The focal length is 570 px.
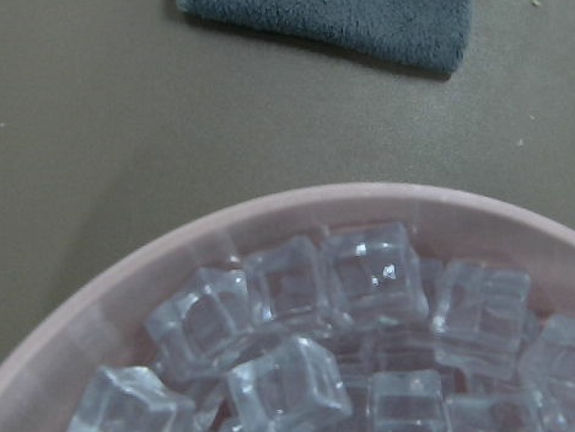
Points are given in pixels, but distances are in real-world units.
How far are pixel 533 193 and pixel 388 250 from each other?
0.396 ft

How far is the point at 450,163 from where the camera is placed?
238mm

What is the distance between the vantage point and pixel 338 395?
155mm

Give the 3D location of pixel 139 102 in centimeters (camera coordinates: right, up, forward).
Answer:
(-5.9, 4.5, 22.6)

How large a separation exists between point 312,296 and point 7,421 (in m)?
0.076

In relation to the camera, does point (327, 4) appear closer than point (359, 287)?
No

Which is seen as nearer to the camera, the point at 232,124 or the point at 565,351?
the point at 565,351

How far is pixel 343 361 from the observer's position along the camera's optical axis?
0.158 m

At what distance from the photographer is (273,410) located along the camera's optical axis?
0.153 metres

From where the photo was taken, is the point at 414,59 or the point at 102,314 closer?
the point at 102,314

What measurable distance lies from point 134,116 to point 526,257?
0.154 meters

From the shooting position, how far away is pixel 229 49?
234 millimetres

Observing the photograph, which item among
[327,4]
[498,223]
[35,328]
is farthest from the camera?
[327,4]

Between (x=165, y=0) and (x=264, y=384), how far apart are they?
16.3cm

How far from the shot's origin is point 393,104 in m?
0.239

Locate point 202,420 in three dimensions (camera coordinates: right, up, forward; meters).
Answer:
(-0.023, -0.056, 0.158)

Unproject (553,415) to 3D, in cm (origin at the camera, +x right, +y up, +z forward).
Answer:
(7.2, -5.4, 15.4)

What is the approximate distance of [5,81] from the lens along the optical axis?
221 mm

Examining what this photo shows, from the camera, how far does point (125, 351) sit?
156 millimetres

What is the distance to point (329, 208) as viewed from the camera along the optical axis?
0.439 ft

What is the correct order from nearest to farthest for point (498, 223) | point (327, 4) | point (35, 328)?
point (498, 223) → point (35, 328) → point (327, 4)

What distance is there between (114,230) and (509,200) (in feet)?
0.529
